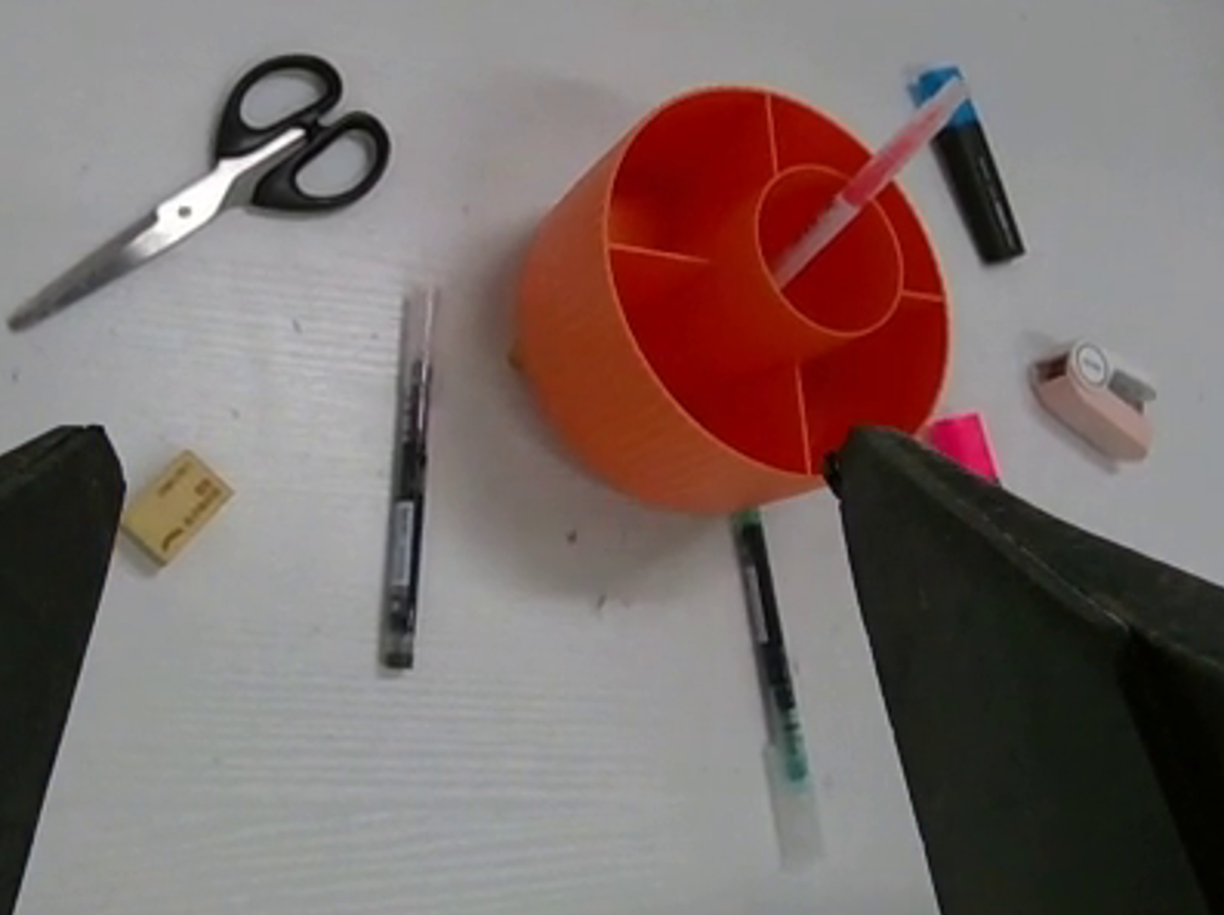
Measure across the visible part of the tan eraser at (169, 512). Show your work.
True span ≈ 3.1 cm
Edge pixels: (140, 542), (209, 472)
Span in the image = √((209 − 140)² + (542 − 472)²) = 98 px
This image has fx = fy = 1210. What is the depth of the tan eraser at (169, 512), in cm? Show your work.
Distance = focal length × true span ÷ span in the image = 1210 × 3.1 ÷ 98 = 38.3 cm
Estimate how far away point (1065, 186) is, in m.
0.658
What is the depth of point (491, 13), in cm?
52.7
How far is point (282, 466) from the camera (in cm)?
42.2
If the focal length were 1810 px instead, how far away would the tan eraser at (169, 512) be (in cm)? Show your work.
Distance = focal length × true span ÷ span in the image = 1810 × 3.1 ÷ 98 = 57.3 cm
